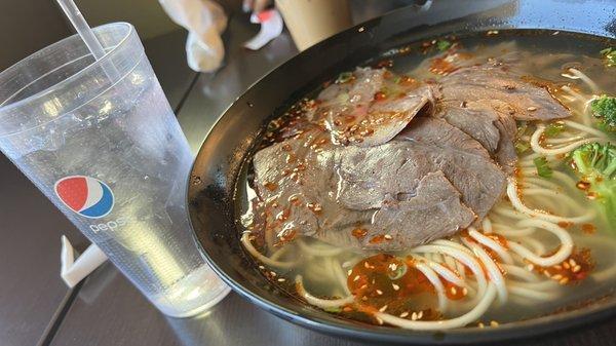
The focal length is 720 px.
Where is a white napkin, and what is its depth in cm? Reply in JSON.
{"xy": [79, 265], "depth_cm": 43.5}
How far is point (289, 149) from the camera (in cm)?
42.9
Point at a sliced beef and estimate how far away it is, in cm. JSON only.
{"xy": [417, 164], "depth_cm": 37.9}
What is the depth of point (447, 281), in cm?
34.4
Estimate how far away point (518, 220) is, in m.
0.359
